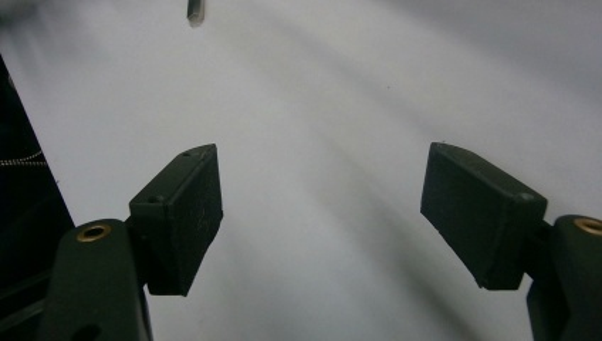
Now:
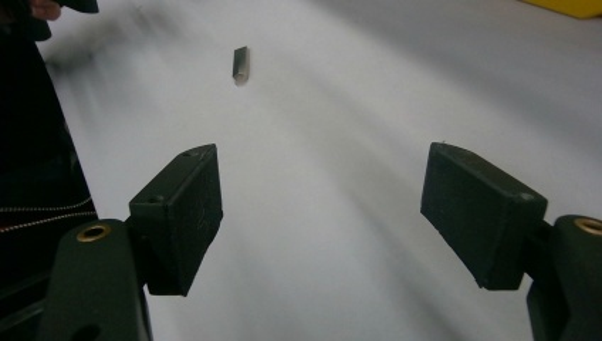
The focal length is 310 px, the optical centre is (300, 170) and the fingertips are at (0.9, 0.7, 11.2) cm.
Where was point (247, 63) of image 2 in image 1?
[202, 3]
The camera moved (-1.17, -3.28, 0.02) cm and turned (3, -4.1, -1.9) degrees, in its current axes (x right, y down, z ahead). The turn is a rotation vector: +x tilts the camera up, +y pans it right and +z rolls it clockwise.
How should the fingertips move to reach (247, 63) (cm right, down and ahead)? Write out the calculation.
In image 1: (202, 3)
Lens distortion: small
Corrected for the turn = (202, 3) rotated by (-3, 4.1, 1.9) degrees = (233, 24)
Parallax in y = 24 - 63 = -39 px
Pixels from centre = 24 - 170 = -146 px
Depth = (focal length * move down - pixels from centre * move ahead) / parallax = (310 * (-3.28) - (-146) * 0.02) / (-39) = (-1016.8 - (-2.92)) / (-39) = -1013.88 / (-39) = 26.0 cm
Right of the camera = (x - centre x) * depth / focal length = (247 - 300) * 26.0 / 310 = -4.4 cm
Down from the camera = (y - centre y) * depth / focal length = (63 - 170) * 26.0 / 310 = -9.0 cm
Offset = (right, down, depth) - fingertips = (-4.4, -9.0, 26.0) - (0.9, 0.7, 11.2) = (-5.3, -9.7, 14.8) cm
Would the fingertips close on that exact spot? no
